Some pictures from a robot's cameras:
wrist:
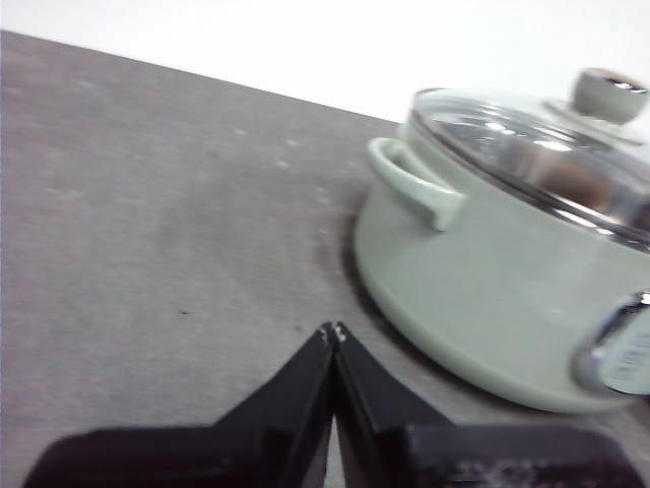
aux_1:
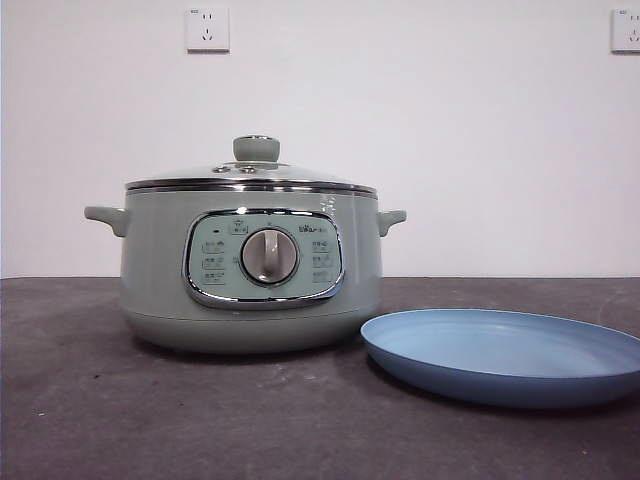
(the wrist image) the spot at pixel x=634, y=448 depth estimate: 29.9 cm
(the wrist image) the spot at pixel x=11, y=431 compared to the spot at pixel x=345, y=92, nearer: the spot at pixel x=11, y=431
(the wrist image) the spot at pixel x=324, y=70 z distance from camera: 75.1 cm
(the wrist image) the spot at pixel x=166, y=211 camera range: 37.4 cm
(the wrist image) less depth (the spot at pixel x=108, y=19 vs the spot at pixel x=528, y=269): the spot at pixel x=528, y=269
